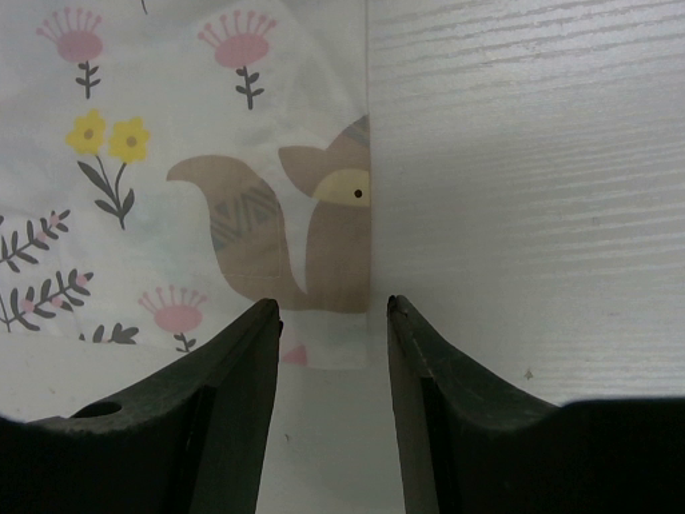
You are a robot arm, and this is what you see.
[request] So how far away from us is the mat at (122, 114) in this picture?
[reply] about 0.174 metres
[request] is point (265, 120) nearer to camera compared to point (545, 22)
True or false?
[reply] false
[request] Need the closer of point (294, 405) and point (614, 32) to the camera.
[reply] point (614, 32)
[request] Hey, which is nearer the camera, point (399, 337) or point (609, 134)?
[reply] point (399, 337)
[request] Distance of point (461, 269) from the lens?
[reply] about 0.164 metres
[request] What's the distance between the mat at (122, 114) and point (265, 120)?
[reply] about 0.050 metres
